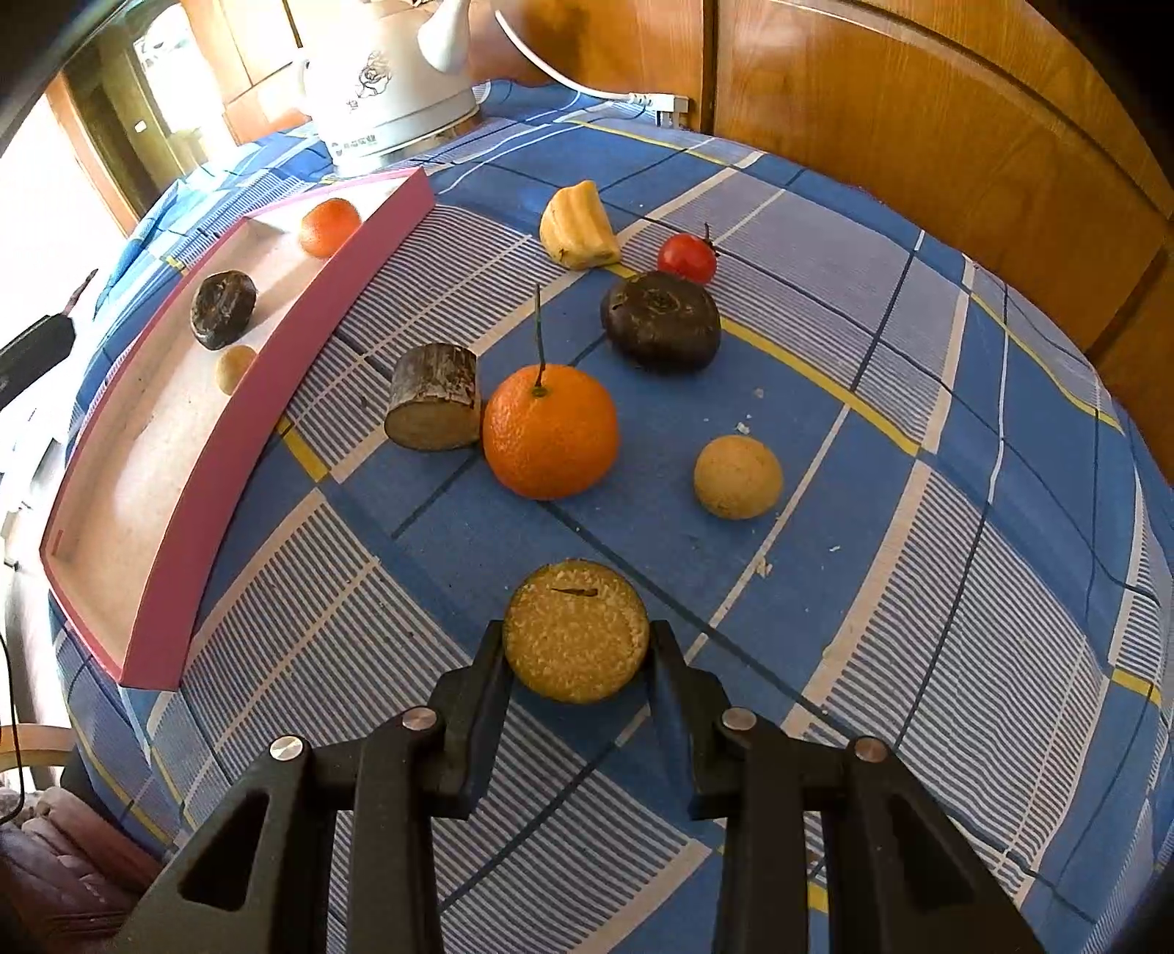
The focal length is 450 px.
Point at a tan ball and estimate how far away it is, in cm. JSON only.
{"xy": [735, 475], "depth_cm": 12.4}
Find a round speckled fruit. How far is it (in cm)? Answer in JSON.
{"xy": [577, 621], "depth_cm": 10.3}
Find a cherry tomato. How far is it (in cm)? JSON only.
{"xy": [690, 256], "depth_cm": 16.3}
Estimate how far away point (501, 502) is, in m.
0.144
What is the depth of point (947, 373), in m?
0.153
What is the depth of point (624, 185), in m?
0.218
